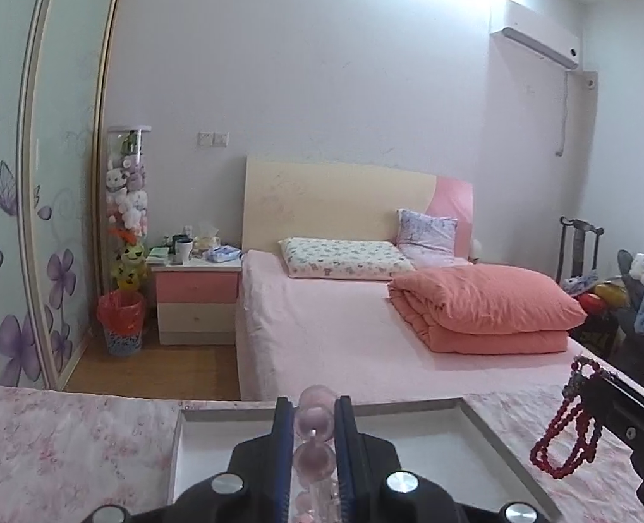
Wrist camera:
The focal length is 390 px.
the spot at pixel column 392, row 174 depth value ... 2.31 metres
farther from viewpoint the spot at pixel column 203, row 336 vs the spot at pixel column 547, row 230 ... The spot at pixel column 547, row 230
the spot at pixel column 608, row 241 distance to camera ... 2.35 metres
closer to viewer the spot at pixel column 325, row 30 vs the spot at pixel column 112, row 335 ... The spot at pixel column 112, row 335
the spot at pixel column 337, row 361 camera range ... 1.16 metres
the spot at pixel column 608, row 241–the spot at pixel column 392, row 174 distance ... 1.75 metres
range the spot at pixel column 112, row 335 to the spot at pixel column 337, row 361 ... 1.26 metres
